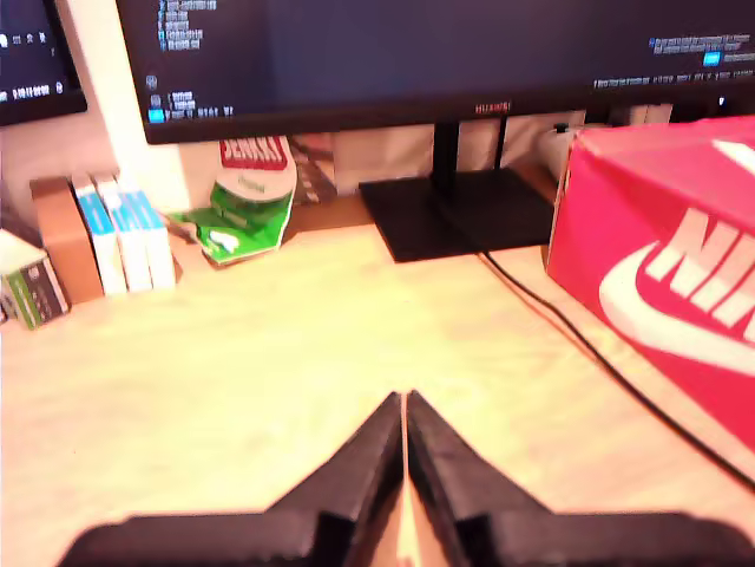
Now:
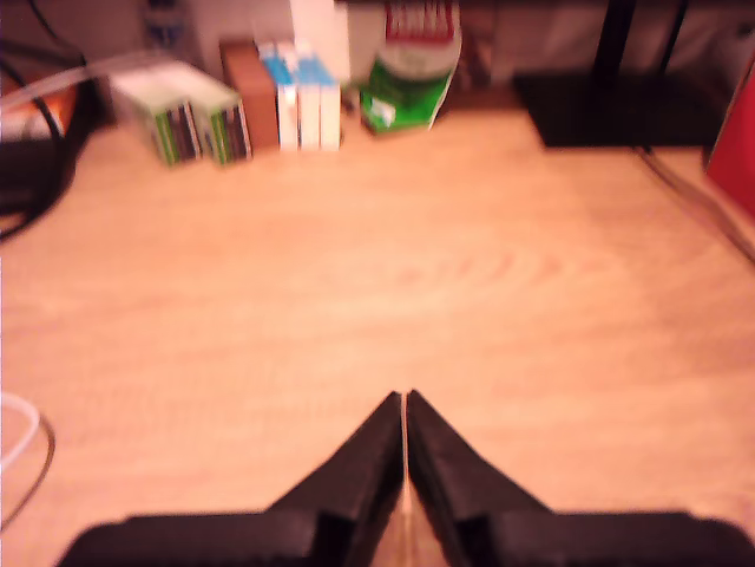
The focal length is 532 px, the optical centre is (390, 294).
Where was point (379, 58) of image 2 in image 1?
[218, 184]
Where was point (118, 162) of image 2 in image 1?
out of view
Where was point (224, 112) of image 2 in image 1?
[25, 271]
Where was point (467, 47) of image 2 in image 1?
[309, 167]
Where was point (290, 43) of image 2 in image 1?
[114, 181]
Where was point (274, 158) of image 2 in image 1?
[97, 308]
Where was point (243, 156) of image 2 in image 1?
[58, 313]
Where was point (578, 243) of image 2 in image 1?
[436, 365]
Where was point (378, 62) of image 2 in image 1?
[217, 188]
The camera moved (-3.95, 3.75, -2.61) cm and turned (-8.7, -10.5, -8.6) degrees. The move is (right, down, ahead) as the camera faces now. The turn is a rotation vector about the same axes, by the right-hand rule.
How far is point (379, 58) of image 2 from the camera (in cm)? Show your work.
In image 1: (218, 184)
Lens distortion: small
Corrected for the turn = (218, 184) rotated by (8.7, 10.5, 8.6) degrees = (339, 85)
Parallax in x = 339 - 379 = -40 px
Pixels from centre = 339 - 390 = -51 px
Depth = (focal length * move right - pixels from centre * move ahead) / parallax = (532 * (-3.95) - (-51) * (-2.61)) / (-40) = (-2101.4 - 133.11) / (-40) = -2234.51 / (-40) = 55.9 cm
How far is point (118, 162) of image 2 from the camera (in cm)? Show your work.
In image 1: out of view, so can't triangulate
Depth by eye ≈ 45.7 cm
